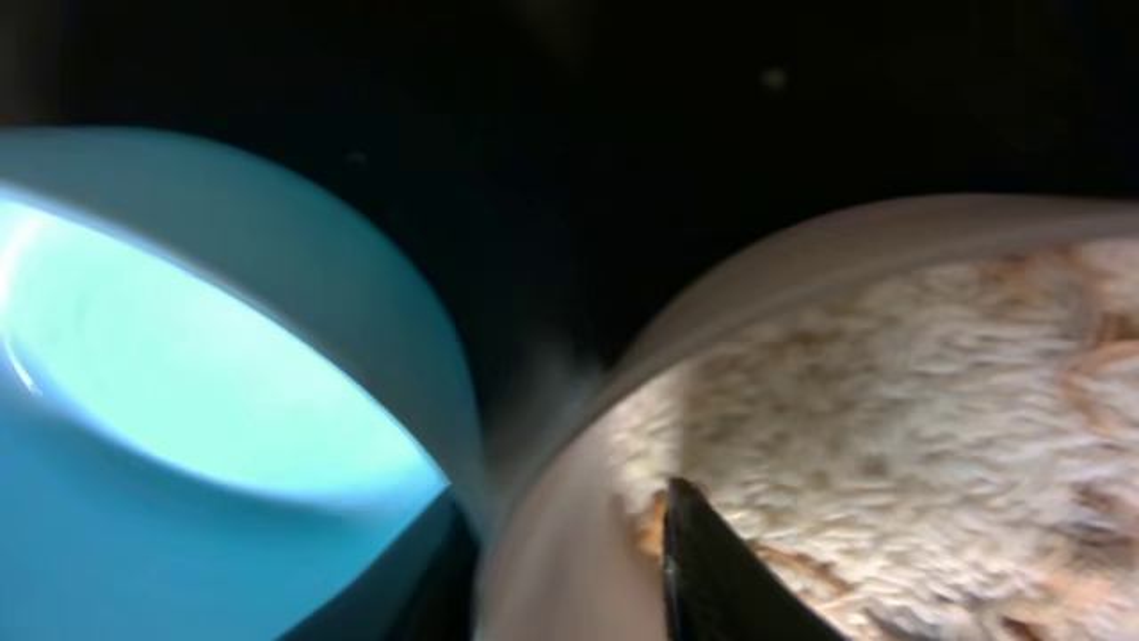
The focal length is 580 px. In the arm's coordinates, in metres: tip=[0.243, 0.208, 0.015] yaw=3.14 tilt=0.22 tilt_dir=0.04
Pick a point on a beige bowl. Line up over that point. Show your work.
Beige bowl: pixel (588, 444)
Going straight down, the gripper lands at: (573, 497)
Gap right in the picture ≈ 0.002 m
Gap up in the picture ≈ 0.008 m
Picture right, in the arm's axes = (cos(yaw), sin(yaw)) = (cos(3.14), sin(3.14)) = (-1.000, 0.002)
Picture up, in the arm's axes = (-sin(yaw), cos(yaw)) = (-0.002, -1.000)
Move = gap right · picture right + gap up · picture up = 0.002 · (-1.000, 0.002) + 0.008 · (-0.002, -1.000) = (-0.002, -0.008) m
Target = tip + move = (0.243, 0.208) + (-0.002, -0.008) = (0.241, 0.200) m
Distance to move = √((-0.002)² + (-0.008)²) = 0.008 m
Already lined up (within 0.02 m)? 0.008 < 0.02, so yes
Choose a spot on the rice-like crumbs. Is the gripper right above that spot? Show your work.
Rice-like crumbs: pixel (890, 410)
Going straight down, the gripper lands at: (573, 497)
Gap right in the picture ≈ 0.052 m
Gap up in the picture ≈ 0.017 m
Picture right, in the arm's axes = (cos(yaw), sin(yaw)) = (cos(3.14), sin(3.14)) = (-1.000, 0.002)
Picture up, in the arm's axes = (-sin(yaw), cos(yaw)) = (-0.002, -1.000)
Move = gap right · picture right + gap up · picture up = 0.052 · (-1.000, 0.002) + 0.017 · (-0.002, -1.000) = (-0.052, -0.017) m
Target = tip + move = (0.243, 0.208) + (-0.052, -0.017) = (0.191, 0.191) m
Distance to move = √((-0.052)² + (-0.017)²) = 0.055 m
Lined up (within 0.02 m)? 0.055 ≥ 0.02, so no
